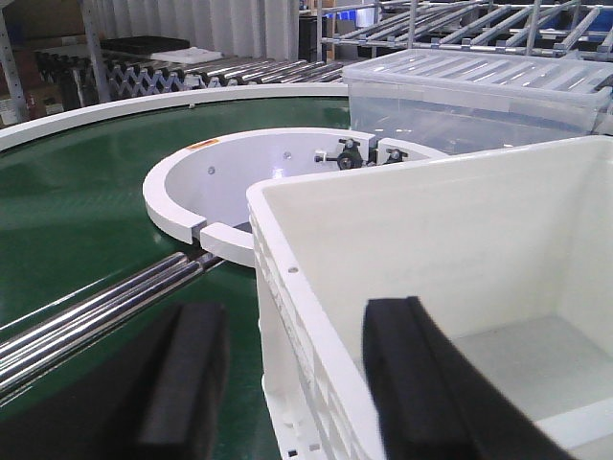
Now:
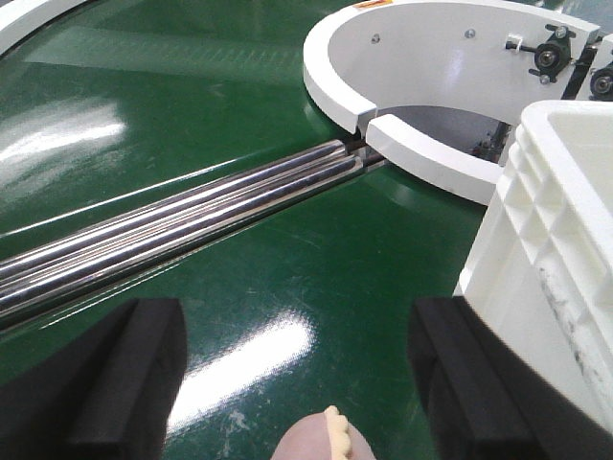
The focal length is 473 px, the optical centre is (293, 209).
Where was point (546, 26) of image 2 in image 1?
[339, 140]
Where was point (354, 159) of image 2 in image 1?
[194, 264]
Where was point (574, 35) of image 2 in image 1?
[359, 144]
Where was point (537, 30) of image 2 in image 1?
[335, 144]
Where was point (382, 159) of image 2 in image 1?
[220, 260]
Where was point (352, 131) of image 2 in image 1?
[190, 242]
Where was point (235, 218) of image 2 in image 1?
[87, 335]
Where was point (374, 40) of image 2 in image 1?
[209, 172]
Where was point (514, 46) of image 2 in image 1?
[321, 159]
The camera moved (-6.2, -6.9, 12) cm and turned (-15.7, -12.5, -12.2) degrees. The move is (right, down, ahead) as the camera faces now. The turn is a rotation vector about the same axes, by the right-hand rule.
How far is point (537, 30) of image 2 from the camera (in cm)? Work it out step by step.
In image 1: (335, 144)
Lens distortion: small
Corrected for the turn = (335, 144) rotated by (15.7, 12.5, 12.2) degrees = (480, 21)
Disparity in x = 480 - 537 = -57 px
Pixels from centre = 480 - 293 = 187 px
Depth = (focal length · move right - pixels from centre · move ahead) / disparity = (473 · (-6.2) - 187 · 12) / (-57) = (-2932.6 - 2244) / (-57) = -5176.6 / (-57) = 90.8 cm
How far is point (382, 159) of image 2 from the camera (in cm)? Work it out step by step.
In image 1: (220, 260)
Lens distortion: small
Corrected for the turn = (220, 260) rotated by (15.7, 12.5, 12.2) degrees = (328, 124)
Disparity in x = 328 - 382 = -54 px
Pixels from centre = 328 - 293 = 35 px
Depth = (focal length · move right - pixels from centre · move ahead) / disparity = (473 · (-6.2) - 35 · 12) / (-54) = (-2932.6 - 420) / (-54) = -3352.6 / (-54) = 62.1 cm
